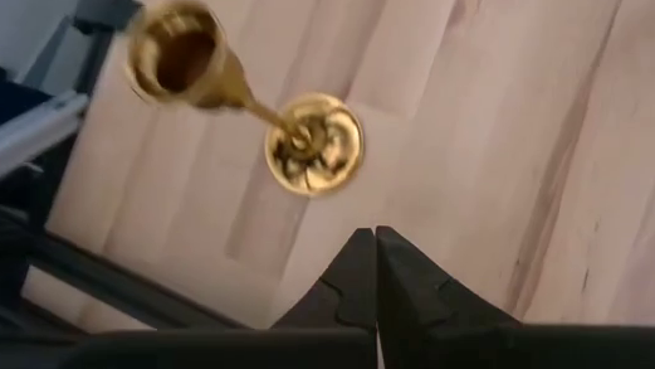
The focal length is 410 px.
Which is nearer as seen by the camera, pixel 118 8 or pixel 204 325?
pixel 204 325

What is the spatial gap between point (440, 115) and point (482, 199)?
0.06 m

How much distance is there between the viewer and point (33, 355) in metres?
0.18

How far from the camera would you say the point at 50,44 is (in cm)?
129.1

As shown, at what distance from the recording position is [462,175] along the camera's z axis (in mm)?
250

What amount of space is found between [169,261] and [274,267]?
3.14 inches

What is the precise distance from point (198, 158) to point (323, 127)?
0.10 meters

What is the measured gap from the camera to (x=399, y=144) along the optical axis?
0.26 m

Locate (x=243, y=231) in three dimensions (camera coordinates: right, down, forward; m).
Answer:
(-0.057, 0.032, 0.281)

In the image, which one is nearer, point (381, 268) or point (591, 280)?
point (381, 268)

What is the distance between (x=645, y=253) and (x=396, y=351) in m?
0.22

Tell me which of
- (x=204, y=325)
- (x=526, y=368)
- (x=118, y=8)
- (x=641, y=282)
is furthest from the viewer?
(x=118, y=8)

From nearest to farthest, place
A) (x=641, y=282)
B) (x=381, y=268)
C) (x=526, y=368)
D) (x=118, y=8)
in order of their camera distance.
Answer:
(x=526, y=368), (x=381, y=268), (x=641, y=282), (x=118, y=8)

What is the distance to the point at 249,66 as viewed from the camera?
289mm

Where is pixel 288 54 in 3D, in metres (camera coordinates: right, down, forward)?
(-0.027, -0.090, 0.283)

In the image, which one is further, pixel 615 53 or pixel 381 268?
pixel 615 53

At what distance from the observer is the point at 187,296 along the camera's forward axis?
28.7cm

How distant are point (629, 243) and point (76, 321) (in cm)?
35.8

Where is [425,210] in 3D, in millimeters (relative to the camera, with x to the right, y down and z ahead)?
(61, 16, 253)

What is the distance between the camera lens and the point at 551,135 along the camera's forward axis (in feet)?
0.79

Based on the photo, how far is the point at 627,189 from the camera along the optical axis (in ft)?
0.75

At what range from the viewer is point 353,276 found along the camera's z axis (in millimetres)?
76

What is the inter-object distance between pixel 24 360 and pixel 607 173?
30.5 centimetres
